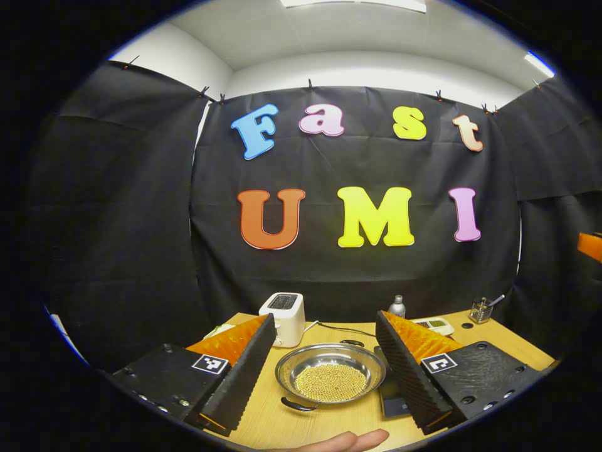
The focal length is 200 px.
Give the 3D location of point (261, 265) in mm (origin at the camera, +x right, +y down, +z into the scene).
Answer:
(-182, 201, 875)

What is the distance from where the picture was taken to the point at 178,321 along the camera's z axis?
696mm

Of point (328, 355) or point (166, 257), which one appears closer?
point (328, 355)

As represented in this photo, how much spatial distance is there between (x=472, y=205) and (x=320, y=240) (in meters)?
0.770

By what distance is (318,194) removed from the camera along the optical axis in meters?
0.876

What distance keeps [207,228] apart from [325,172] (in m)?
0.629

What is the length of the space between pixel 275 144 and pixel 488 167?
113.5 centimetres

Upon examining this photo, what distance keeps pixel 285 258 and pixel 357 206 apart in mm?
411

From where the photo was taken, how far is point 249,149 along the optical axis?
3.047 ft

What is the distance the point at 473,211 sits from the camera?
0.698 metres

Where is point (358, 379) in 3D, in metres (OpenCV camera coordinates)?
(0.124, 0.440, 0.349)

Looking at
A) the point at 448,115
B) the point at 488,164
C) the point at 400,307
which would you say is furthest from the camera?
the point at 448,115

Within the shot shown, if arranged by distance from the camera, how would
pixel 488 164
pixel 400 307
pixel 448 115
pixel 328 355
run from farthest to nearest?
pixel 448 115 → pixel 488 164 → pixel 400 307 → pixel 328 355

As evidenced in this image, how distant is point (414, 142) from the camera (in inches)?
32.46

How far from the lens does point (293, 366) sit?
1.345 feet

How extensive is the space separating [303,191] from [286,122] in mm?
452

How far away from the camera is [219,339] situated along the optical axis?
95mm

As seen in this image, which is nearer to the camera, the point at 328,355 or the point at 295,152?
the point at 328,355

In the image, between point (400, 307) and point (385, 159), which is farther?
point (385, 159)

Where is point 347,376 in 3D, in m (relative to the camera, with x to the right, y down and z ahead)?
(0.100, 0.443, 0.372)

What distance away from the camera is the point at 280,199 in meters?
0.890

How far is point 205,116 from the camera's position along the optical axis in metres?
0.973

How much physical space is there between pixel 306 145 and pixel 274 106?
14.72 inches
